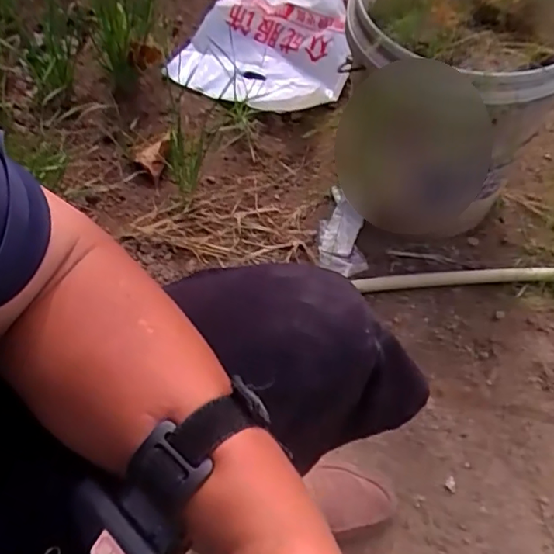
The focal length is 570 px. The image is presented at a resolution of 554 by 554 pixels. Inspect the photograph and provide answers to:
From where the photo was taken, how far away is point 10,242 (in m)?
0.281

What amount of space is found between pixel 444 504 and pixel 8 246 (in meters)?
0.664

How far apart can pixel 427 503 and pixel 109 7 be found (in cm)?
102.3

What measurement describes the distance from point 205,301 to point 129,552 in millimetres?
154

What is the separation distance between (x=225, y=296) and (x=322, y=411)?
0.337 feet

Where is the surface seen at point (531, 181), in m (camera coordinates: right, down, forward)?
(0.449, -0.168, 0.994)

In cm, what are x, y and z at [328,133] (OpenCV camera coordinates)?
(10.0, -28.0, 109.0)

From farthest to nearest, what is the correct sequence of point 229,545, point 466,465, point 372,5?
1. point 372,5
2. point 466,465
3. point 229,545

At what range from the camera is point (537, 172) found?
0.986m

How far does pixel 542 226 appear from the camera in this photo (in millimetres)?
941

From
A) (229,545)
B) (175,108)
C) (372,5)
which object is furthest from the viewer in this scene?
(175,108)

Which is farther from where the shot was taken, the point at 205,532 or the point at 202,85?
the point at 202,85

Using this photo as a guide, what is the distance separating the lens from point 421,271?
2.989 ft

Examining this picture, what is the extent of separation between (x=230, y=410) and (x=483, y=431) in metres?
0.605

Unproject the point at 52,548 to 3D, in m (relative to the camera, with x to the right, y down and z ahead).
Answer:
(-0.136, 0.165, 0.349)

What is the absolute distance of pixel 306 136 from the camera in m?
1.099

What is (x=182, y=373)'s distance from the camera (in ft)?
0.991

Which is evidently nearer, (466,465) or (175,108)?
(466,465)

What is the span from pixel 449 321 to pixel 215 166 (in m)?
0.498

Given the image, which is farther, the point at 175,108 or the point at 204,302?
the point at 175,108

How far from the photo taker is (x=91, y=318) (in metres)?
0.304

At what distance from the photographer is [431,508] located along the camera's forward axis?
2.455ft

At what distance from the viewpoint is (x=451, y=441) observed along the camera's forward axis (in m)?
0.786
